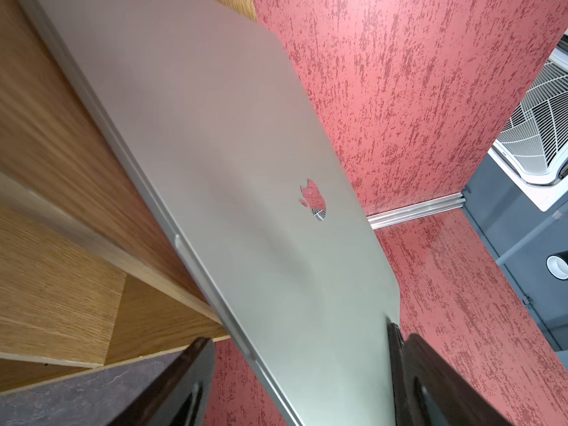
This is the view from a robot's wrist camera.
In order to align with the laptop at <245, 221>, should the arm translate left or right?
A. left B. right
A.

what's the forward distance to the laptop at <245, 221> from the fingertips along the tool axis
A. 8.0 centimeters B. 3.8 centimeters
B.

